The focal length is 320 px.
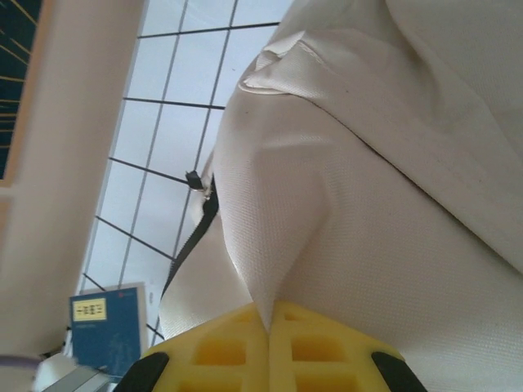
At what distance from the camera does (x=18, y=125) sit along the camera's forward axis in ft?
1.59

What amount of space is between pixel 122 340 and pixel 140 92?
1.196ft

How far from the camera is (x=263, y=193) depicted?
0.10 m

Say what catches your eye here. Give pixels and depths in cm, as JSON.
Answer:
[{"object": "yellow label", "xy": [89, 309], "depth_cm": 49.5}]

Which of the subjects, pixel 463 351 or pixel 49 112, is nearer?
pixel 463 351

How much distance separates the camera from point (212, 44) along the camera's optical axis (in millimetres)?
412

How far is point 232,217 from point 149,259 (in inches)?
14.89

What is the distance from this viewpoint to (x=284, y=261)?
0.09 m

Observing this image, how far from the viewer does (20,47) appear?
46.7cm

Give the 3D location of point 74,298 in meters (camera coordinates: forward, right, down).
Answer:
(0.521, -0.304, 0.161)

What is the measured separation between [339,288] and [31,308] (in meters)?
0.65

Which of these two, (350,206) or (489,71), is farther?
(489,71)

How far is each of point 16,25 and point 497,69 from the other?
1.923 feet

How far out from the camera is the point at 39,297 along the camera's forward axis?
55.9cm

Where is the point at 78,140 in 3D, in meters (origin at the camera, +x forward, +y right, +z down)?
(0.547, -0.313, -0.101)

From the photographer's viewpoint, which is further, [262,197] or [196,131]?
[196,131]

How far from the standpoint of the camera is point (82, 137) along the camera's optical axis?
1.804ft

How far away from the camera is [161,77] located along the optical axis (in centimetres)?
46.8
